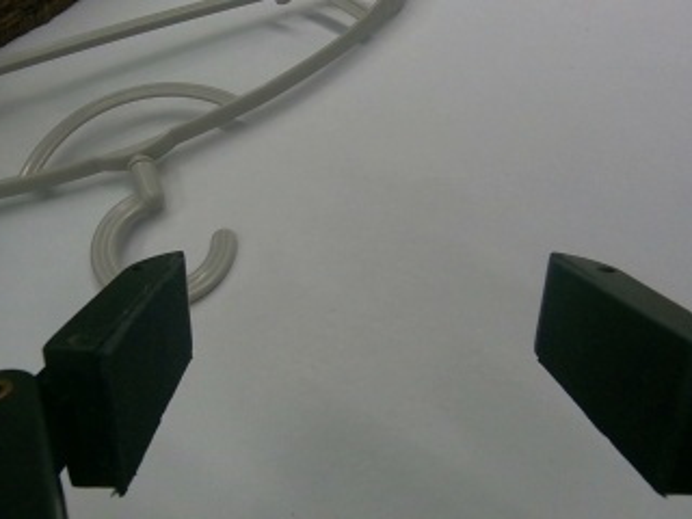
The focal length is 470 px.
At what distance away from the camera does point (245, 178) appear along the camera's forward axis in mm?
239

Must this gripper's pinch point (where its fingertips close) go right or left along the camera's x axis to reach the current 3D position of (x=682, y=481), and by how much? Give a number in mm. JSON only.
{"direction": "right", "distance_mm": 48}

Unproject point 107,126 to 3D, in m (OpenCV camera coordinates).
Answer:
(-0.139, -0.077, 0.265)

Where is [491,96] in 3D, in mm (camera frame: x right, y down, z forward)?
(80, -90, 264)

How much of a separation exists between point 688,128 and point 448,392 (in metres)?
0.191

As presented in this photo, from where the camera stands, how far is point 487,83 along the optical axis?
270mm

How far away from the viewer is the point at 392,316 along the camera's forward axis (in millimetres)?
197

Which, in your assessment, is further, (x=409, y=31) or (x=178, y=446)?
(x=409, y=31)

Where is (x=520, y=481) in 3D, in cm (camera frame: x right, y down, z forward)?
(5.9, 7.6, 16.4)

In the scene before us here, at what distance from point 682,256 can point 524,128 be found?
94 mm

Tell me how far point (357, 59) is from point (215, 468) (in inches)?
9.29

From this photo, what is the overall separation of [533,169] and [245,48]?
191 millimetres

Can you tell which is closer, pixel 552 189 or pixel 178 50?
pixel 552 189

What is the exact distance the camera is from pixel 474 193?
0.229m

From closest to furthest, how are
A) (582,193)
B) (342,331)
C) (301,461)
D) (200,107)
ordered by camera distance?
(301,461)
(342,331)
(582,193)
(200,107)

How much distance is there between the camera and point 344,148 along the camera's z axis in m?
0.248

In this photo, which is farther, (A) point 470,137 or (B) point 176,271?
(A) point 470,137

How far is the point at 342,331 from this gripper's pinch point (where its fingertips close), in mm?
85

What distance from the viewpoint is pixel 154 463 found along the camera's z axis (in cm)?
16.9

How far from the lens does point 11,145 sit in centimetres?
26.0

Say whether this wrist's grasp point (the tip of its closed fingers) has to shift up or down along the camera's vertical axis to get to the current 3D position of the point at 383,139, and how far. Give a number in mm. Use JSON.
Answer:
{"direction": "up", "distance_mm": 70}

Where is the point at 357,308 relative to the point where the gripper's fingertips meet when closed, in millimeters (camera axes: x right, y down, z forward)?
(2, 14, 87)

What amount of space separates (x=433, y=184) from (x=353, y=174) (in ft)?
0.131

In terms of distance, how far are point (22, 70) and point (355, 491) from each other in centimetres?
32.8

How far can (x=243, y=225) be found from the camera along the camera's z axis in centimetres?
22.4

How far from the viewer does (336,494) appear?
163 mm

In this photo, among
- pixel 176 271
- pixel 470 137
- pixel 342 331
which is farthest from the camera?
pixel 470 137
